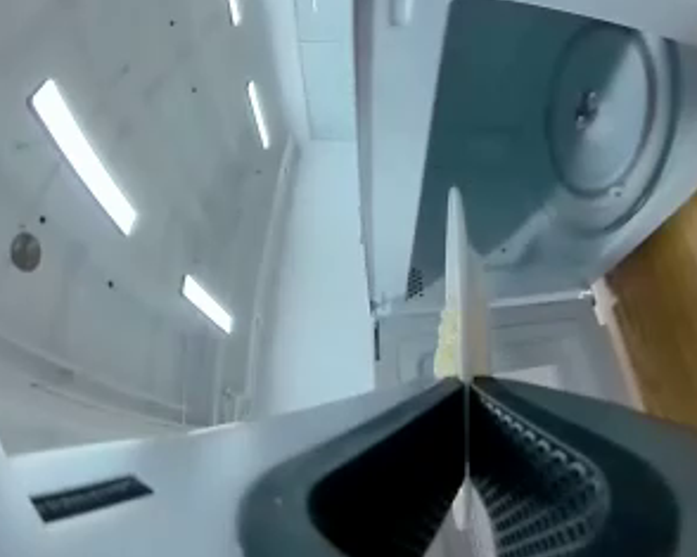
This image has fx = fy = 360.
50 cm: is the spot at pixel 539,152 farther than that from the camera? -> No.
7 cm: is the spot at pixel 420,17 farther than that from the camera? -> Yes.
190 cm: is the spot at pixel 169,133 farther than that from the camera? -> Yes.
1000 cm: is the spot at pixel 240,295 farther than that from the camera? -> No.
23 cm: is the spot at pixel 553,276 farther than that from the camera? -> Yes.
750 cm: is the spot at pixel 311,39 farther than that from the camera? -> No.
